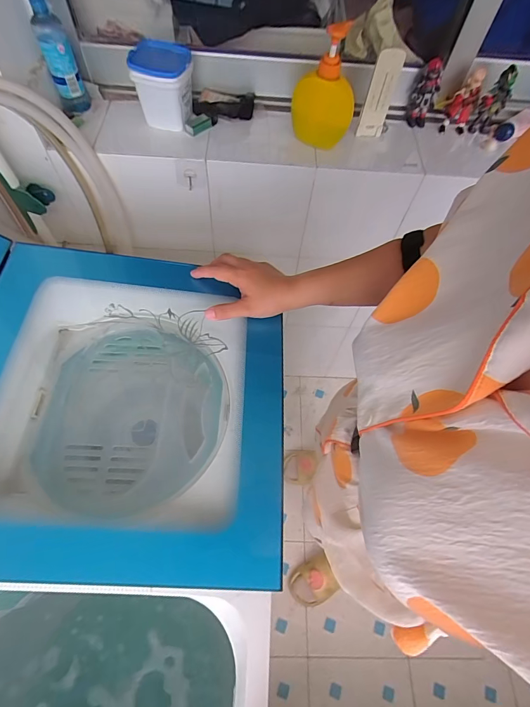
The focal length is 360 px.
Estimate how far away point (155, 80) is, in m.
0.603
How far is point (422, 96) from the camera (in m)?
0.671
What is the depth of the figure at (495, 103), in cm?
68.9
